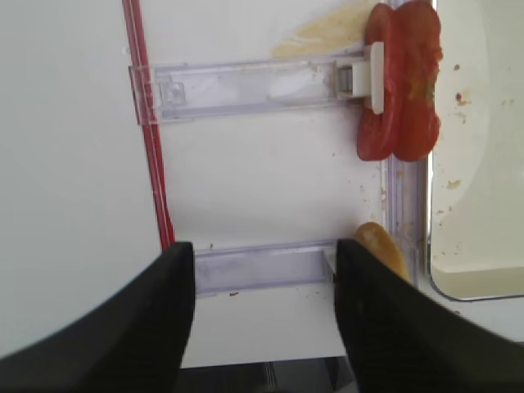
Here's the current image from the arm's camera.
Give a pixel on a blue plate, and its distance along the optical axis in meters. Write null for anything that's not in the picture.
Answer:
null
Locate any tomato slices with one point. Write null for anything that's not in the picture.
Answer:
402,82
